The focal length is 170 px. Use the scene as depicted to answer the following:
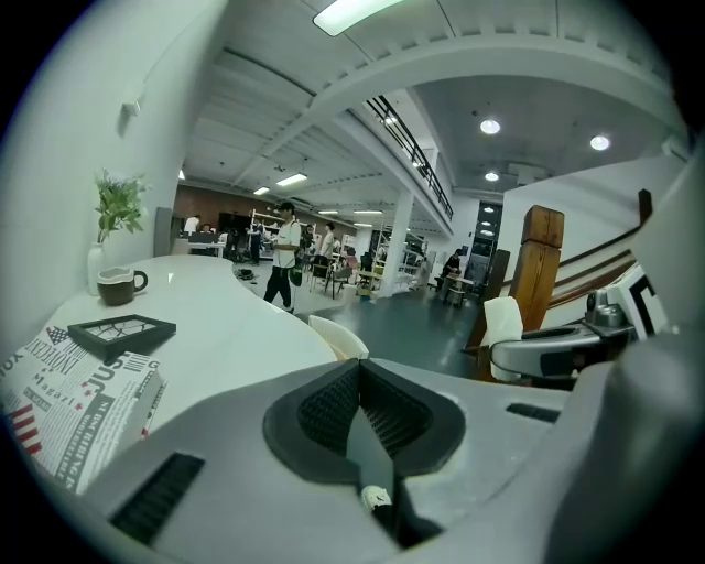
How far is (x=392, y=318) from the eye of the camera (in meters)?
2.462

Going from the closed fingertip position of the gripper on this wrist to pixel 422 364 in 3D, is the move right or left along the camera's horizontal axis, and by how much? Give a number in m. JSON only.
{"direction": "right", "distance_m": 0.633}

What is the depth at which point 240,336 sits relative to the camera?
26.3cm

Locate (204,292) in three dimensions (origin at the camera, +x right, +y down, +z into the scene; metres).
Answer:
(-0.434, 0.039, 0.383)

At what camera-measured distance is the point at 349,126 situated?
1.635m

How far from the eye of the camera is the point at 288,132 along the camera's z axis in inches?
74.14

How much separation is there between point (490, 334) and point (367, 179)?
393.3 cm

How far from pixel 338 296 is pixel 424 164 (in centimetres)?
403.7

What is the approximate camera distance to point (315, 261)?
3608 millimetres

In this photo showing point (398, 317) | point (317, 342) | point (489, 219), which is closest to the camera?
point (317, 342)

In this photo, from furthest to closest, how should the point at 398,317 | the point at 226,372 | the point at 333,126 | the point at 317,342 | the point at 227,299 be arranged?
the point at 398,317 → the point at 333,126 → the point at 227,299 → the point at 317,342 → the point at 226,372

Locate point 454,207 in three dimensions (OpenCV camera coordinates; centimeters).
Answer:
(429.1, -309.3, 626.8)

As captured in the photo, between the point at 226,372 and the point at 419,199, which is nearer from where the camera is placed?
the point at 226,372

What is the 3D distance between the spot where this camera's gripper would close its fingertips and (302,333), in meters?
0.262

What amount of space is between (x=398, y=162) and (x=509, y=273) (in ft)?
8.072

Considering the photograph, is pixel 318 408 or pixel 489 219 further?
pixel 489 219

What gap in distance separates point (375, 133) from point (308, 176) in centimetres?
234.7

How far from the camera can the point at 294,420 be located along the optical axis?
0.145ft

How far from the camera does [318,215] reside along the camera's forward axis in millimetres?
5229

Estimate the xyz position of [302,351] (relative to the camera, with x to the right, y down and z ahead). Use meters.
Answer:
(-0.093, 0.129, 0.272)

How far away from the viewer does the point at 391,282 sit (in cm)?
356.3

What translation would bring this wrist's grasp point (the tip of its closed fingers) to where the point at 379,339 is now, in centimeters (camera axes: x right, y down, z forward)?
(26.3, 62.7, 167.3)

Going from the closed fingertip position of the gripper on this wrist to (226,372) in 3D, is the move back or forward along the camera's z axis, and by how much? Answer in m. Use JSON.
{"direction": "forward", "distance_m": 0.067}

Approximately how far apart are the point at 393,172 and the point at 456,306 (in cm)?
353.6

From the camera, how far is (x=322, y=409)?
0.063 metres

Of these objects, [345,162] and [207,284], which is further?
[345,162]

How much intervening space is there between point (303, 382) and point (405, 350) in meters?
1.799
